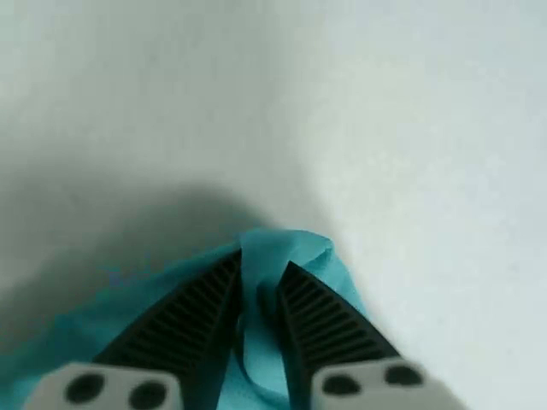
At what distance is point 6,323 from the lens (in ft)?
0.48

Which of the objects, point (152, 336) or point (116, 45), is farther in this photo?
point (116, 45)

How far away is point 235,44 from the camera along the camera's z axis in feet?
0.50

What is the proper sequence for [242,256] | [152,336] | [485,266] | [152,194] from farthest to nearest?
[485,266], [152,194], [242,256], [152,336]

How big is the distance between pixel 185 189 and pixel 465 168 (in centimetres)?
12.6

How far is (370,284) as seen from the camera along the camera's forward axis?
175mm

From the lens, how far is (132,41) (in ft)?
0.48

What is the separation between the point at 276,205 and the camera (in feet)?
0.53

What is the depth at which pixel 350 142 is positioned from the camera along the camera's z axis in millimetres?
167

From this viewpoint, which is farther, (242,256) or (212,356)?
(242,256)

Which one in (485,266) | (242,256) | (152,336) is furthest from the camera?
(485,266)

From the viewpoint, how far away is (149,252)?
154 mm

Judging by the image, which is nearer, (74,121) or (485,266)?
(74,121)

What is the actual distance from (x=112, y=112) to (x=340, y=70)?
9.3 cm

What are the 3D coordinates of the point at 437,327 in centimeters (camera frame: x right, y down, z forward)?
(7.3, 5.8, 18.3)

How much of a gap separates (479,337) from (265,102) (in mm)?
152

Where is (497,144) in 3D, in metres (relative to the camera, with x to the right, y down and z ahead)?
(0.101, -0.028, 0.181)

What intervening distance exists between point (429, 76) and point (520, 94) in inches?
1.86

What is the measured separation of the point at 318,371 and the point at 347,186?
99mm

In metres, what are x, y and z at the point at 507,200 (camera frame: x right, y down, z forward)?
(0.107, -0.002, 0.184)

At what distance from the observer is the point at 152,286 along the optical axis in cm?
13.6

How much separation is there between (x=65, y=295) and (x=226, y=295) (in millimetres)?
80

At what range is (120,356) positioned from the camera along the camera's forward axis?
3.24 inches
